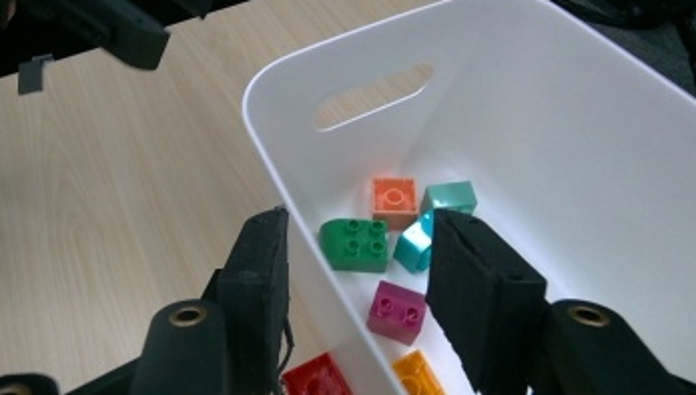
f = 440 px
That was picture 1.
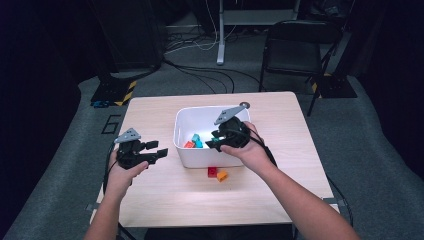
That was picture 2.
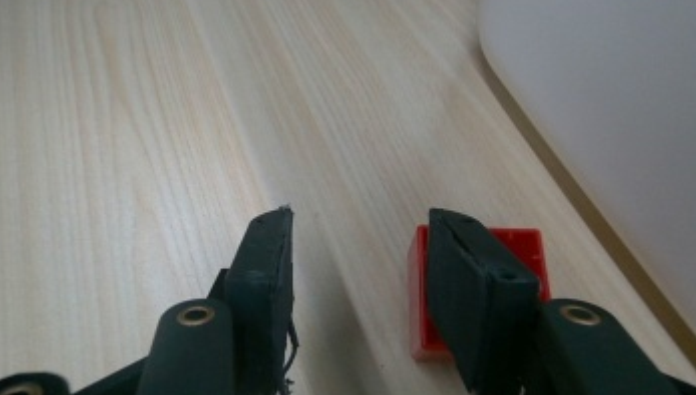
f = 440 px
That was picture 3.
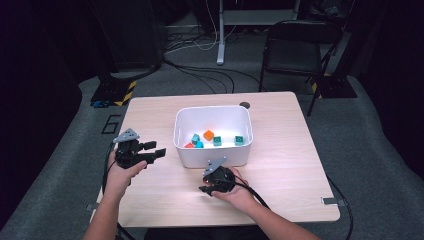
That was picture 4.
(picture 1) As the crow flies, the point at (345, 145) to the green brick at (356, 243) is 6.5 centimetres.
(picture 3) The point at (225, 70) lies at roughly 17.0 centimetres from the camera.
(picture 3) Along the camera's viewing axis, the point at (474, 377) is 7.7 centimetres out.
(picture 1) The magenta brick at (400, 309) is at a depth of 26.2 centimetres.
